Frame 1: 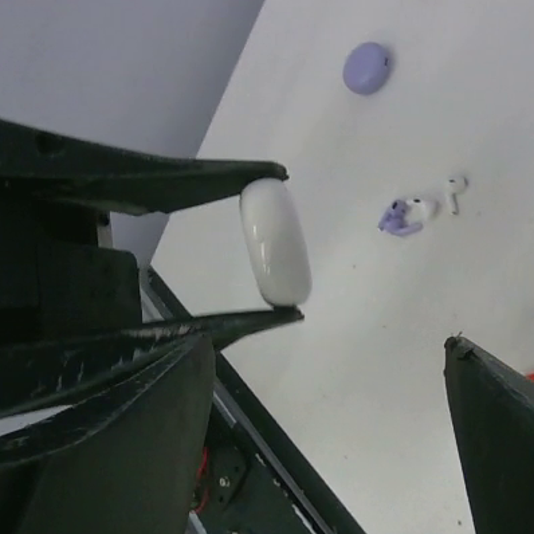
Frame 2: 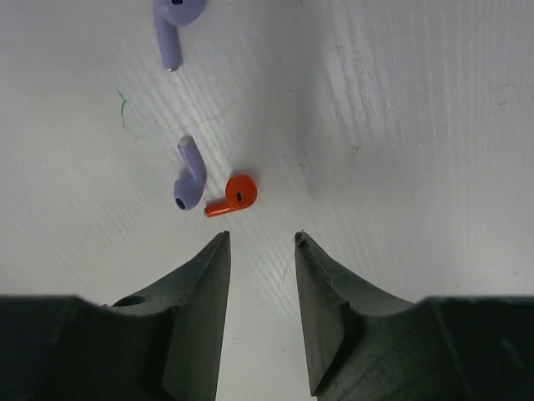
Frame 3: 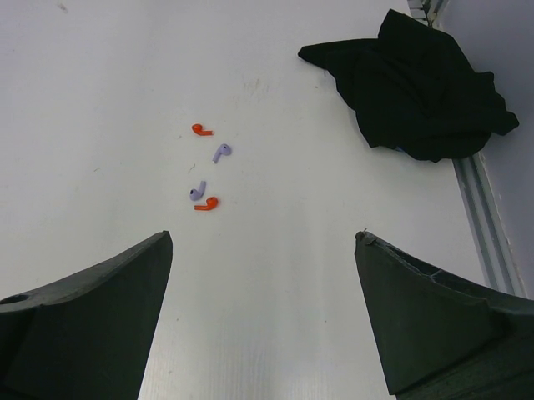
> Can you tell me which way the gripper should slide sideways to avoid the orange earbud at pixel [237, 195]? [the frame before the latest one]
Right.
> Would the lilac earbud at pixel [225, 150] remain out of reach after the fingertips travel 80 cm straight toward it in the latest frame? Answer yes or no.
No.
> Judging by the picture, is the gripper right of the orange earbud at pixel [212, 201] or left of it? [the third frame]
Right.
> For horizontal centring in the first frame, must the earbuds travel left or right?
Left.
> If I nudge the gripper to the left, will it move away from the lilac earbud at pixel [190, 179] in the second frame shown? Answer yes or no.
No.
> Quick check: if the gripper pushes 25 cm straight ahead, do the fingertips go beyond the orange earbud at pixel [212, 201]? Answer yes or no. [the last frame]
Yes.
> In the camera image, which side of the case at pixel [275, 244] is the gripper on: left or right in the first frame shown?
Right.
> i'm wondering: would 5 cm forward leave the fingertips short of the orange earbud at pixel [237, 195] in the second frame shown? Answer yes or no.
No.
